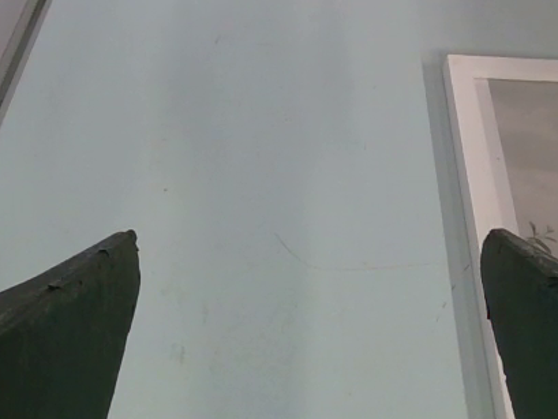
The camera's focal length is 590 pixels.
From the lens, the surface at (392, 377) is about 377 mm away.
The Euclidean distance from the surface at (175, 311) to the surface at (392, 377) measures 148 mm.
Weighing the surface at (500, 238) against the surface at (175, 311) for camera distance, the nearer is the surface at (500, 238).
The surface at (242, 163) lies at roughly 464 mm from the camera.
